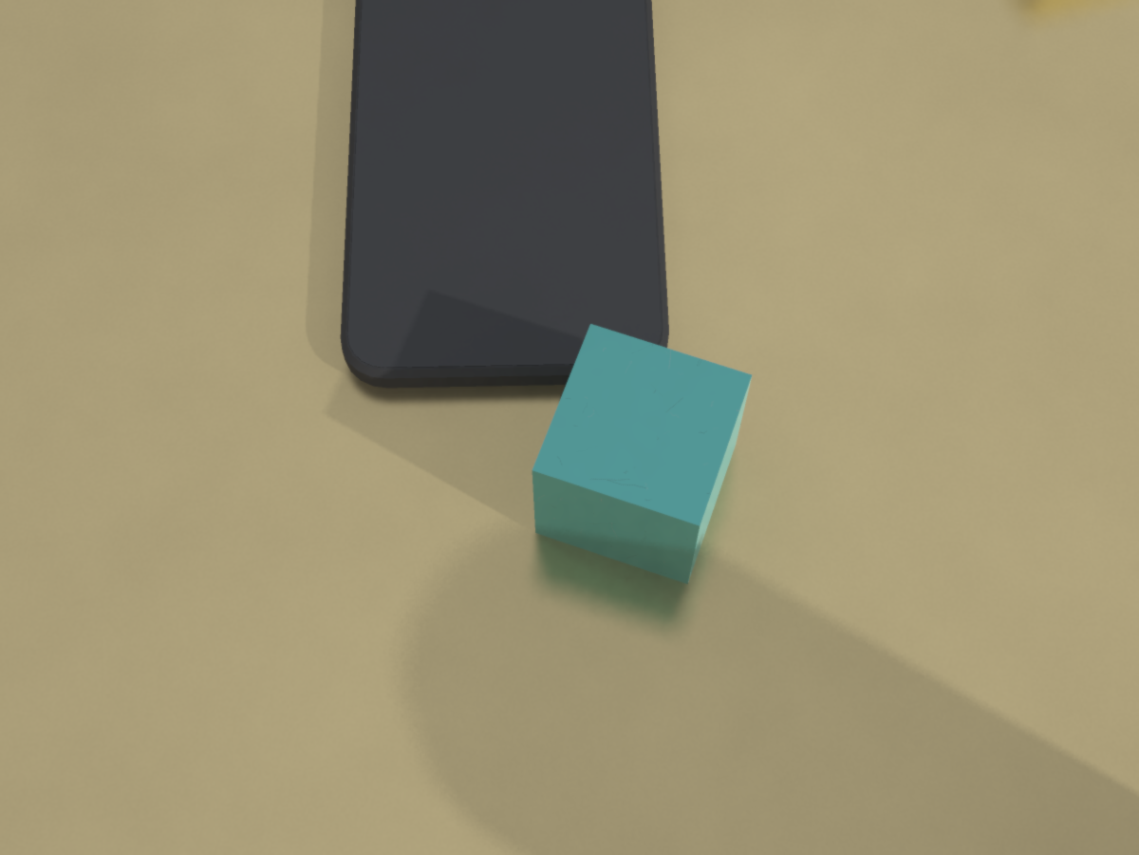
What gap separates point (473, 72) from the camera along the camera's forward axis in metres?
0.397

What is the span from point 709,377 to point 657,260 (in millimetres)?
53

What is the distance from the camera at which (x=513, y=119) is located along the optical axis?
39.2cm

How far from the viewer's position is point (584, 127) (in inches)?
15.38

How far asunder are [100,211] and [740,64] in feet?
0.546

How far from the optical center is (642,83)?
396 mm

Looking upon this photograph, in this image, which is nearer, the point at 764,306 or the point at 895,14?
the point at 764,306

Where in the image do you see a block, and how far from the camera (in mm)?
(638, 452), 324 mm

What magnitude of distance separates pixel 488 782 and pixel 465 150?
15.3cm

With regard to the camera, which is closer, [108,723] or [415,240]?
[108,723]

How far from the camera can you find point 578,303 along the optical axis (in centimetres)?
37.0

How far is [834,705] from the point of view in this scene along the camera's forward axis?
13.33 inches

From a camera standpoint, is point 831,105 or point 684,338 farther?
point 831,105

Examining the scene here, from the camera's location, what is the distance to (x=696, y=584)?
0.350m

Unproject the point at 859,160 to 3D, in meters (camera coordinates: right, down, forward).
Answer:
(0.073, -0.067, 0.396)

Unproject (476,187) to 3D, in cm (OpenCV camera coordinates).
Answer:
(-2.2, -5.8, 38.3)

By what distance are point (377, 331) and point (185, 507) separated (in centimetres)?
5.9

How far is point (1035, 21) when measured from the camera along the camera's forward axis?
41.5 cm
